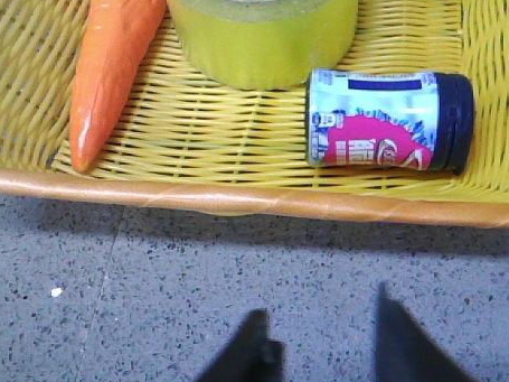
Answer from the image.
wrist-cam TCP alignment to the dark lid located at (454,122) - right 6.0 cm, up 1.4 cm
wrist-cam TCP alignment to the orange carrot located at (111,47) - left 11.4 cm, up 4.1 cm
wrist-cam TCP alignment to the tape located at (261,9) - left 3.2 cm, up 6.1 cm
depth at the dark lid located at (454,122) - 25.4 cm
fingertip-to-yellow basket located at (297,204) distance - 10.3 cm
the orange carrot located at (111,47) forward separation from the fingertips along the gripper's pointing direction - 20.8 cm
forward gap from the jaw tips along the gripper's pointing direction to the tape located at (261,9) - 19.7 cm
